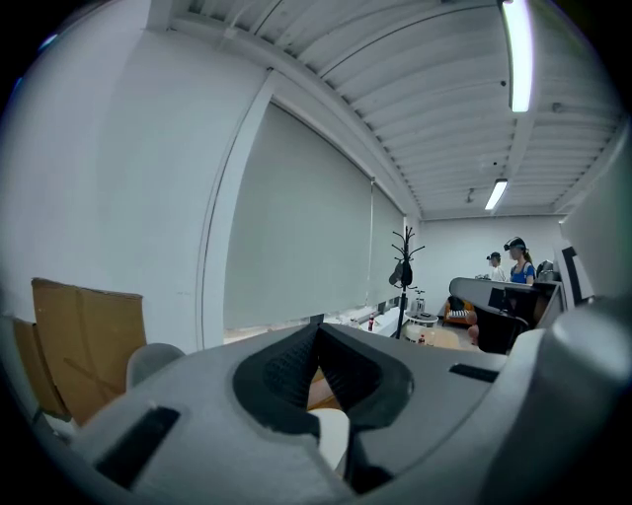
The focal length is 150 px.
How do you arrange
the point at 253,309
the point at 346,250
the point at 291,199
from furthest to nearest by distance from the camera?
1. the point at 346,250
2. the point at 291,199
3. the point at 253,309

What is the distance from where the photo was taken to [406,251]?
4.955ft

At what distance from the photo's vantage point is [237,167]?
2.093 ft

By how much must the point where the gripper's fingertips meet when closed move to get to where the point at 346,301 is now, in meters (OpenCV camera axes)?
(0.318, 0.456, 1.430)

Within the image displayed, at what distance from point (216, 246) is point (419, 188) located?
3400 mm

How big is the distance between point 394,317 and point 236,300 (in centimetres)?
244.4

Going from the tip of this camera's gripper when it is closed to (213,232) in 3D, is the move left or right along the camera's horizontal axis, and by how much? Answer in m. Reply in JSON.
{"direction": "left", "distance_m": 0.460}

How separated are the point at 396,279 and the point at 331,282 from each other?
766 millimetres

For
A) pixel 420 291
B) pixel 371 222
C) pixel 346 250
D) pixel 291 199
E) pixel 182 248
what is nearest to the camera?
pixel 182 248

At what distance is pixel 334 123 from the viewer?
118.9 centimetres

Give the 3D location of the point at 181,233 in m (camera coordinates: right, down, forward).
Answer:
(-0.578, -0.090, 0.509)

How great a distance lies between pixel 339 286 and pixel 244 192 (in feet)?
3.781

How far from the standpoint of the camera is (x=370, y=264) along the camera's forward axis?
6.251 ft

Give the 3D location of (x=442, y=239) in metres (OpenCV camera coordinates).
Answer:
(3.434, -0.406, 3.300)

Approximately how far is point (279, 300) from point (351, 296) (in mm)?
894

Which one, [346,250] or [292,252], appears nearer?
[292,252]

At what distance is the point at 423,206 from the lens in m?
3.200

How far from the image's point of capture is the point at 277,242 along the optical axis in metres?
0.989

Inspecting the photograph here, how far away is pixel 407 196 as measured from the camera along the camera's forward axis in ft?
8.184

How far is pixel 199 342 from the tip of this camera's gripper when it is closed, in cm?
76.7

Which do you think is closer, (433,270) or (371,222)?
(371,222)

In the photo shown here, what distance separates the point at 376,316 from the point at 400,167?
8.070ft

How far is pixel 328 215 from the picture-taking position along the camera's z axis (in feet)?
4.351

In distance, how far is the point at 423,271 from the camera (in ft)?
11.344

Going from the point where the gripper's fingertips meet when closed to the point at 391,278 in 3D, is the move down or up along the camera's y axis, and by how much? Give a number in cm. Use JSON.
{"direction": "down", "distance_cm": 22.4}

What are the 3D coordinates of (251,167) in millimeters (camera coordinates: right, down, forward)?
(-414, -562, 835)

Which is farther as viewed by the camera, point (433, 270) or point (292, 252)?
point (433, 270)
